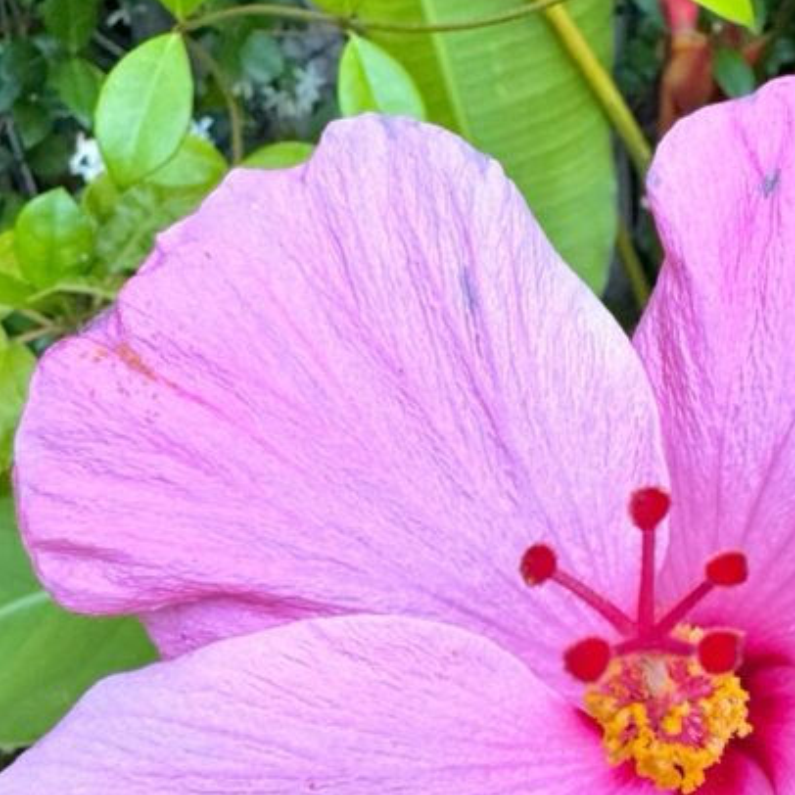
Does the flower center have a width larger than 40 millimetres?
no

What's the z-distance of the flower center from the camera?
265 millimetres

